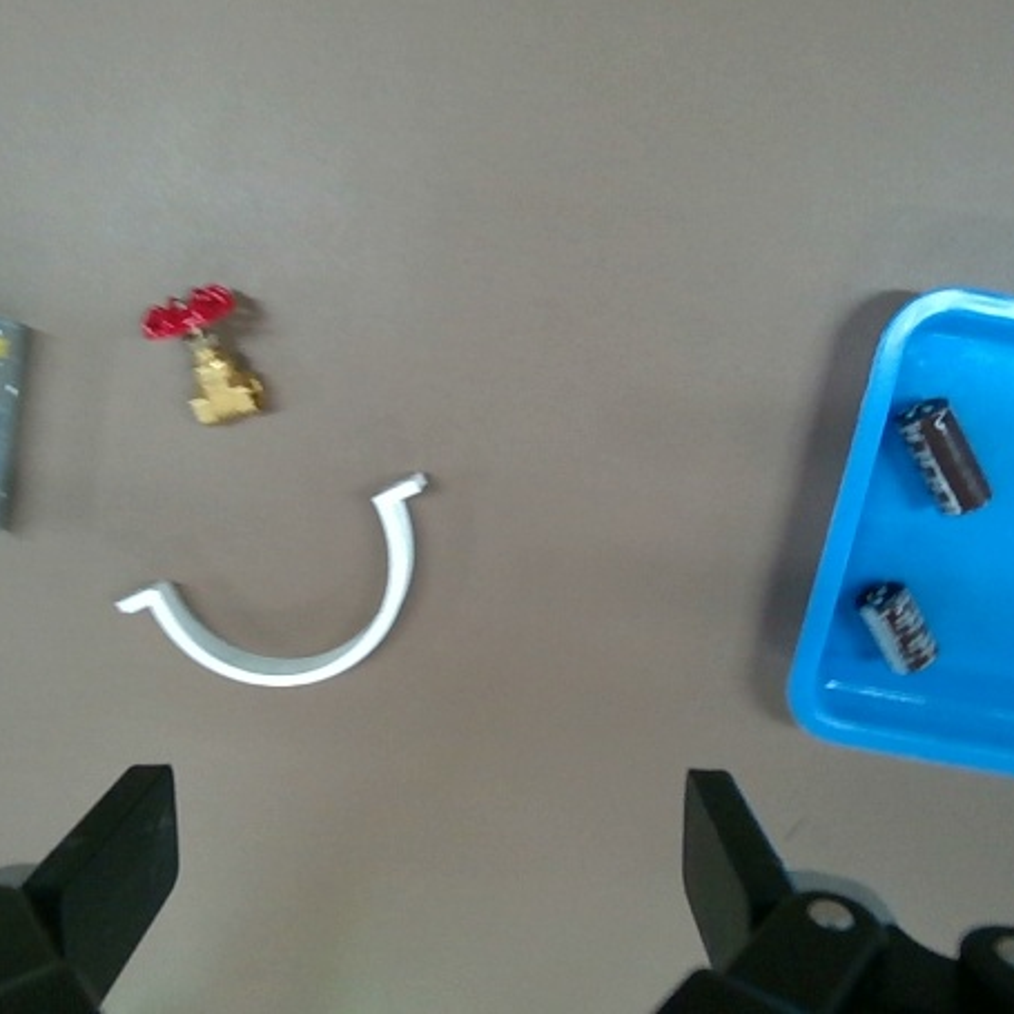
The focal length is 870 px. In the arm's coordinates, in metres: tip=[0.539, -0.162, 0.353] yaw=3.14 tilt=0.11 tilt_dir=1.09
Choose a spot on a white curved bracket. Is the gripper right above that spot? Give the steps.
White curved bracket: at (241, 667)
Spot straight below the gripper: (495, 485)
Offset right in the picture ≈ -0.157 m
Offset up in the picture ≈ -0.107 m
Picture right, in the arm's axes = (cos(yaw), sin(yaw)) = (cos(3.14), sin(3.14)) = (-1.000, 0.002)
Picture up, in the arm's axes = (-sin(yaw), cos(yaw)) = (-0.002, -1.000)
Move = offset right × picture right + offset up × picture up = -0.157 × (-1.000, 0.002) + (-0.107) × (-0.002, -1.000) = (0.157, 0.107) m
New position = tip + move = (0.539, -0.162) + (0.157, 0.107) = (0.696, -0.055) m
Length of the move = √(0.157² + 0.107²) = 0.190 m
Lined up (within 0.02 m)? 0.190 ≥ 0.02, so no
